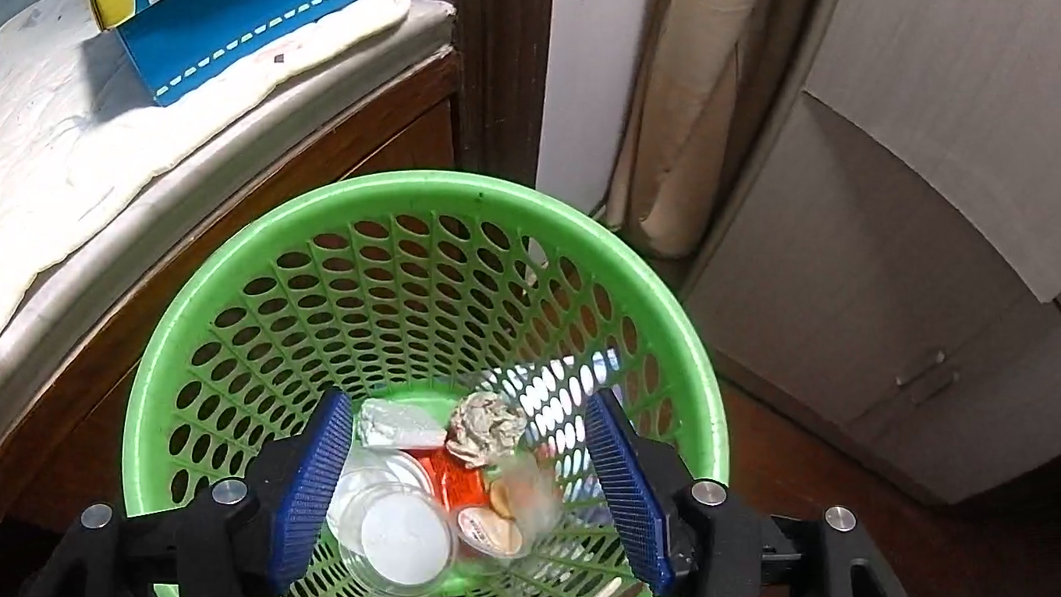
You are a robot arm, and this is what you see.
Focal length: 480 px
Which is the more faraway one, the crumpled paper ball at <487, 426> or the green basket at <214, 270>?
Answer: crumpled paper ball
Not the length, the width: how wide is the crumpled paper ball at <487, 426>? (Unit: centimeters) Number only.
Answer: 6.3
